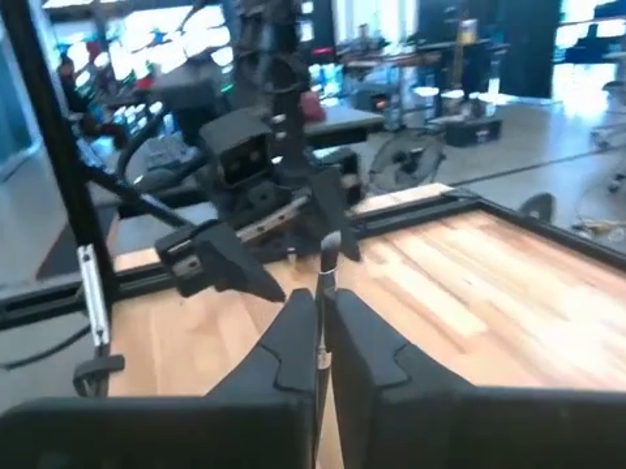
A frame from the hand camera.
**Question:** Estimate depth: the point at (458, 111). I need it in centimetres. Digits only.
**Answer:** 458.7

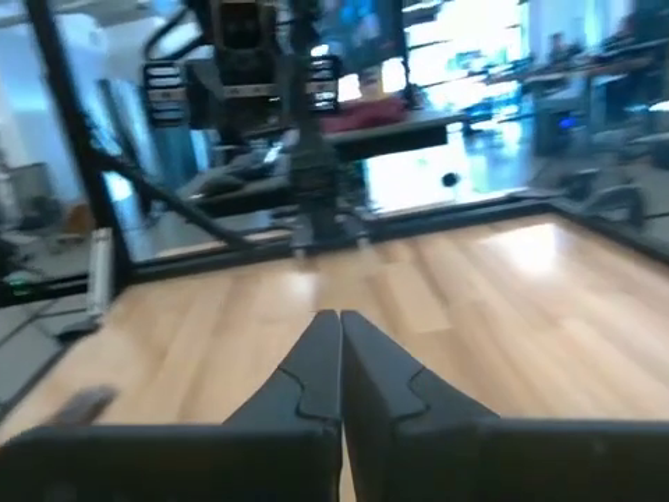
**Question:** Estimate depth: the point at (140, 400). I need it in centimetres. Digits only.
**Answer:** 43.3

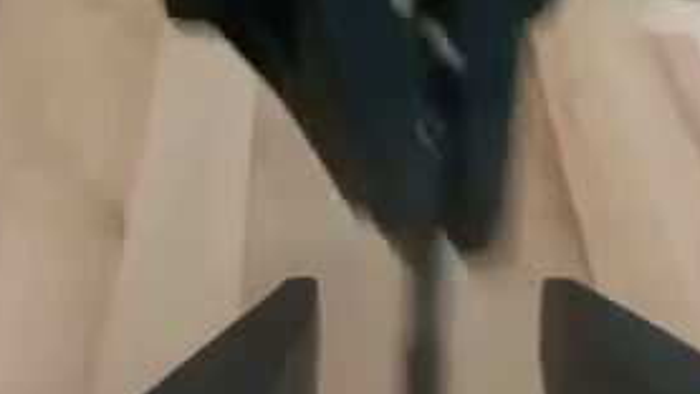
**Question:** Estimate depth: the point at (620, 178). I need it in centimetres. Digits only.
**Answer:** 36.3

